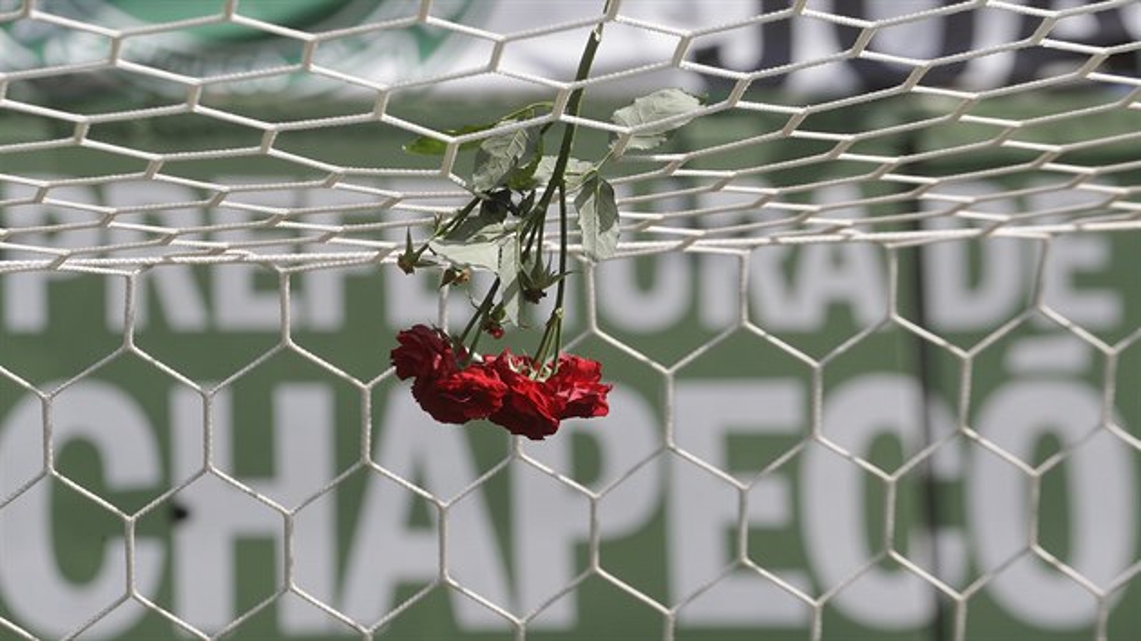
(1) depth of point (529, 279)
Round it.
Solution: 2.1 metres.
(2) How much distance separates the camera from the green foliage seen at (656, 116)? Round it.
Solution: 2.1 metres.
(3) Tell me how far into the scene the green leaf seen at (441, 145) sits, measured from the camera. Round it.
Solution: 2.1 metres.
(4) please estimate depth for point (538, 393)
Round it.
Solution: 2.0 metres.
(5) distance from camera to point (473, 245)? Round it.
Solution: 2.1 metres.
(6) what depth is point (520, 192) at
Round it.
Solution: 2.1 metres.
